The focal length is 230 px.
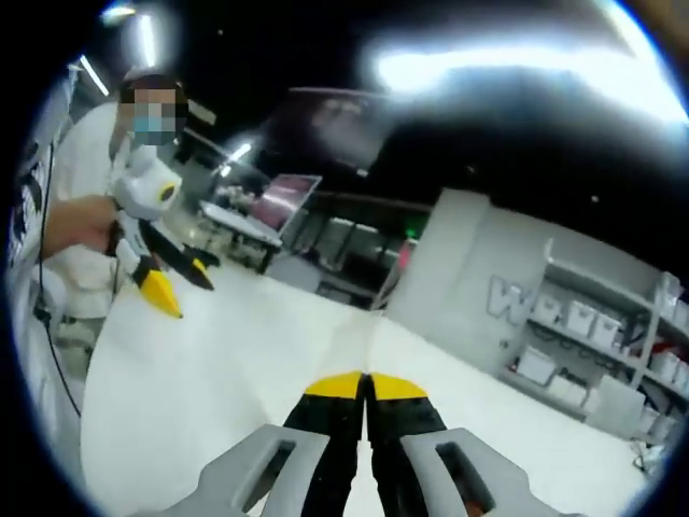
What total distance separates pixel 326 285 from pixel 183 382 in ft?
8.277

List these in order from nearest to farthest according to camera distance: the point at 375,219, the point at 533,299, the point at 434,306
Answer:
the point at 533,299
the point at 434,306
the point at 375,219

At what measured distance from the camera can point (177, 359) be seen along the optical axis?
0.166 metres

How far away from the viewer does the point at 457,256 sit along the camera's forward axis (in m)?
3.367

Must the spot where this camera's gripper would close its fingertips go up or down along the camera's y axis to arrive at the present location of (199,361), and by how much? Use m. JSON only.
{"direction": "down", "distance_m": 0.050}

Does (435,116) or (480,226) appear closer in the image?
(435,116)

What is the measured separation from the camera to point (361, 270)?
432.0 cm

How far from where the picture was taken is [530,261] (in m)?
2.786

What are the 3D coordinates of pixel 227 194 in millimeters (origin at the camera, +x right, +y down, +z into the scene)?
(-2627, -1457, 3857)

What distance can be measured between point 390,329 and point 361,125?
88.2 cm

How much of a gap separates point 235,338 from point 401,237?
4016mm

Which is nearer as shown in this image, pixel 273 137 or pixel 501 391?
pixel 501 391

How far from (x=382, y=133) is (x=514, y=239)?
10.955ft

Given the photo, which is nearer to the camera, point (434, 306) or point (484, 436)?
point (484, 436)

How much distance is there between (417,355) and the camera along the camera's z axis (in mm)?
736

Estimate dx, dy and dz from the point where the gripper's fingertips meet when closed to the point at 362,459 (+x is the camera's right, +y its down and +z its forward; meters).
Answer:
(-0.007, 0.143, 0.042)

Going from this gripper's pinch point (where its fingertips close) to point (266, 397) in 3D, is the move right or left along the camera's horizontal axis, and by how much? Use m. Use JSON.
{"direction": "left", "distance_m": 0.112}

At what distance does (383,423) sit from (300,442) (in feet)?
0.095

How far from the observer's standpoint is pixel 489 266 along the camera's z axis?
3135mm

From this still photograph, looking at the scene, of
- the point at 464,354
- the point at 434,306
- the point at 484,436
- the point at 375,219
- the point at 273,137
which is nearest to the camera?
the point at 484,436

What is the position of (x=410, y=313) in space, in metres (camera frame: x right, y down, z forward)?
(0.855, 0.769, 3.556)

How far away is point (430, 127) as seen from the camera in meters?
2.655

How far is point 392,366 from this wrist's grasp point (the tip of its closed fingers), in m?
0.438

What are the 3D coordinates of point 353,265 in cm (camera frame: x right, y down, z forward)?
(-8.4, -2.1, 442.1)

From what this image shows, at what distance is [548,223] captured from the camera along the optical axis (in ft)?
8.790

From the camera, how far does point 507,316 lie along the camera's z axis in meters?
2.826

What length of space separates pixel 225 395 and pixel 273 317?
288 millimetres
